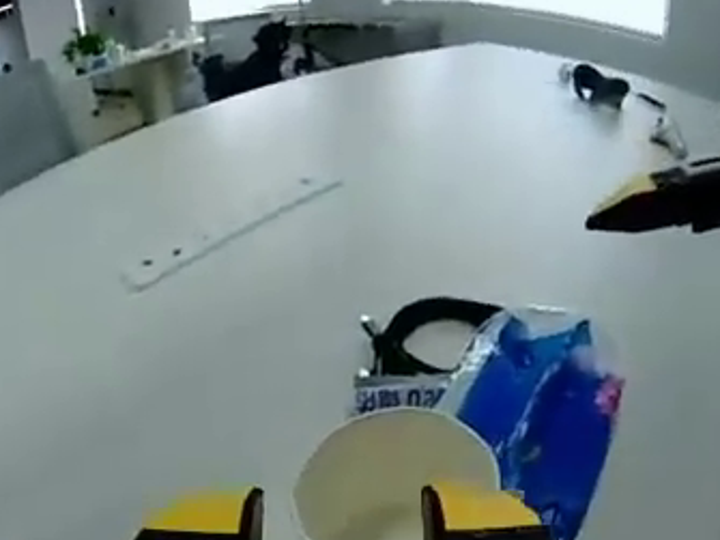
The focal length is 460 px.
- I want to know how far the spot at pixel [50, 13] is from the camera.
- About 145.4 inches
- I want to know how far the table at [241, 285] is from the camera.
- About 16.0 inches
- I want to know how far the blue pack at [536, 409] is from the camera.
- About 8.9 inches
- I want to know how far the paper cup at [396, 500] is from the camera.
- About 6.9 inches
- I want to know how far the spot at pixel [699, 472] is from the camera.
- About 8.6 inches
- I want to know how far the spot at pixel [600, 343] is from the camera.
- About 12.8 inches
